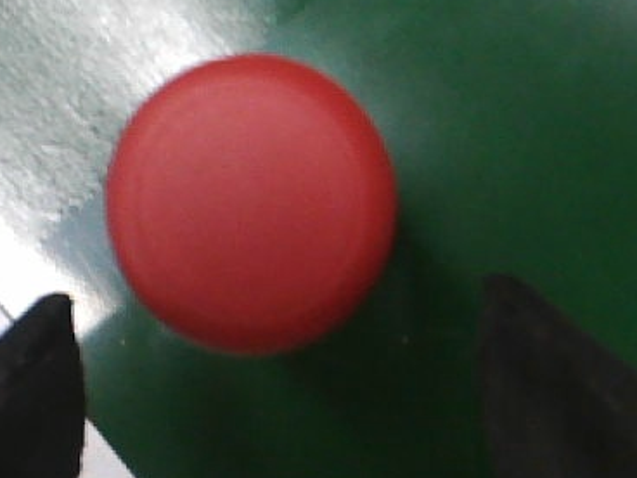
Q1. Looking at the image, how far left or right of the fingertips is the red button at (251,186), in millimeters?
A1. left by 6

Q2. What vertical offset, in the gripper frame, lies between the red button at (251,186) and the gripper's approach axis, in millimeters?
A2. up by 20

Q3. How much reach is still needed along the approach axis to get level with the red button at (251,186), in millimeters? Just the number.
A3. 11

